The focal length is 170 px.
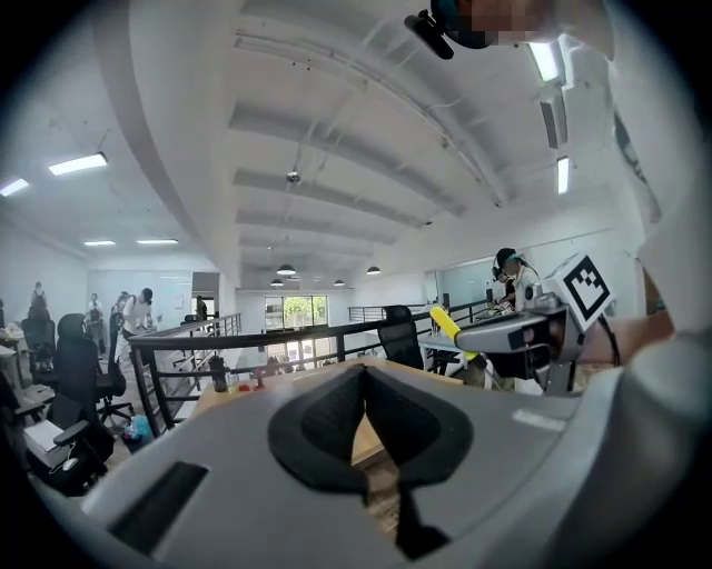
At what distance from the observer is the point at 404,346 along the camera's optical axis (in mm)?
1414

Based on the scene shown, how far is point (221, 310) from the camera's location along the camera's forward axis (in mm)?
4295

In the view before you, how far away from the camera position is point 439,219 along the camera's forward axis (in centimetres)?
502.4

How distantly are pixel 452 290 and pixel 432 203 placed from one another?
318.9cm

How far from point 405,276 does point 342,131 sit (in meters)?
4.87

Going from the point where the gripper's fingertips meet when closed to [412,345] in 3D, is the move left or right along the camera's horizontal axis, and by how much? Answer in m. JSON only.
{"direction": "right", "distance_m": 0.496}

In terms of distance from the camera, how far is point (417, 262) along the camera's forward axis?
564.8cm

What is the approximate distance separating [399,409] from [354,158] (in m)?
3.23

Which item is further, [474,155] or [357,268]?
[357,268]

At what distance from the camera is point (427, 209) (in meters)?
4.62

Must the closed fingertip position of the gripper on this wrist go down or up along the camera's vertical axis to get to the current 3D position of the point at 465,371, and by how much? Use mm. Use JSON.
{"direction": "down", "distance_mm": 1348}

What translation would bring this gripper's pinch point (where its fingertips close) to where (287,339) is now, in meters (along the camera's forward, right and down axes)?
(1.037, -0.525, 0.369)

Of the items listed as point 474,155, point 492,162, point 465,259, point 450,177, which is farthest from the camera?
point 465,259

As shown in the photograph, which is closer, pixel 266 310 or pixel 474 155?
pixel 474 155

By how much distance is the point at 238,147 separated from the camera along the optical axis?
6.639 ft

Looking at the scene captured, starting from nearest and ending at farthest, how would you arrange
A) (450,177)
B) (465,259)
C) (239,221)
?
(450,177) < (239,221) < (465,259)

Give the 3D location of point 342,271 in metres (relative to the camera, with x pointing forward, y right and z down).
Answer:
(7.028, -0.670, -0.446)

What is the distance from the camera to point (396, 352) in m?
1.34

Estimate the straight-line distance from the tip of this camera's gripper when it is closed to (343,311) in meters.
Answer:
6.61

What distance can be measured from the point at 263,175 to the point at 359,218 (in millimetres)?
2937

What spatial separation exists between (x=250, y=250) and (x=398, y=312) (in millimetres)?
6274

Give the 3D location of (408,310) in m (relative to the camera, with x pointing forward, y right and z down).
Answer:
(1.576, 0.492, 0.276)

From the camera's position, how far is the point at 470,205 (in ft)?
13.55

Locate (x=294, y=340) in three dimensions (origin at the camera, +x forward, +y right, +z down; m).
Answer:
(1.175, -0.476, 0.438)

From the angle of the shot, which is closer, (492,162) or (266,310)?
(492,162)

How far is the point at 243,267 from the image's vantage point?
6.19 metres

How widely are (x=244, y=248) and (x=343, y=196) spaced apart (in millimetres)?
4200
